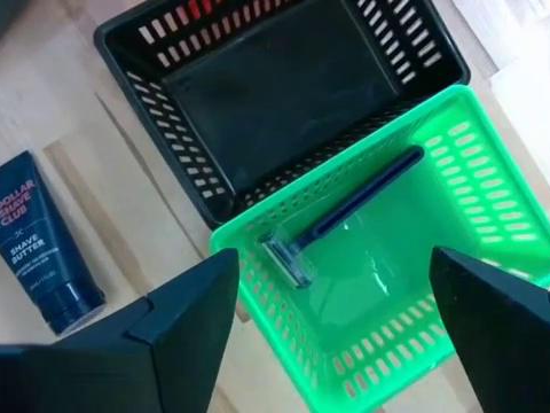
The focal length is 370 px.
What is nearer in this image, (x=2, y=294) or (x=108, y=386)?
(x=108, y=386)

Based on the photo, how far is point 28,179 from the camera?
0.230 metres

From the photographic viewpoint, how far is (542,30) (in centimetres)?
24.3

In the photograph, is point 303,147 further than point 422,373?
Yes

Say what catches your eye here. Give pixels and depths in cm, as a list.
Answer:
- black basket [139, 69]: 20.7 cm
- green basket [505, 207]: 19.8 cm
- dark blue razor [337, 212]: 22.6 cm
- dark blue tube [28, 240]: 22.0 cm

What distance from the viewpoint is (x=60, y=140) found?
0.239 metres

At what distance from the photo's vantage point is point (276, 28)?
239mm

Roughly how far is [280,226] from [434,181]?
105mm

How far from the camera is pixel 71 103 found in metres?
0.240

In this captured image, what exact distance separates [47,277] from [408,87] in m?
0.238

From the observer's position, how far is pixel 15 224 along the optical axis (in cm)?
22.3

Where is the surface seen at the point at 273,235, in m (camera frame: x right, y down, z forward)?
(0.000, 0.017, 0.216)

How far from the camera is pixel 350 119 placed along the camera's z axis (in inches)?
9.32

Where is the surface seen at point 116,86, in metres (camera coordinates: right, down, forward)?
(-0.098, -0.074, 0.241)

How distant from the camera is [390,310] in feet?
0.768

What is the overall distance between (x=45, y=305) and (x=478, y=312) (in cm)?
21.8

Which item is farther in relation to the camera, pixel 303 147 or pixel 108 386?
pixel 303 147

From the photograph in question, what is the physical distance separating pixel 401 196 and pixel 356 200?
0.108 ft
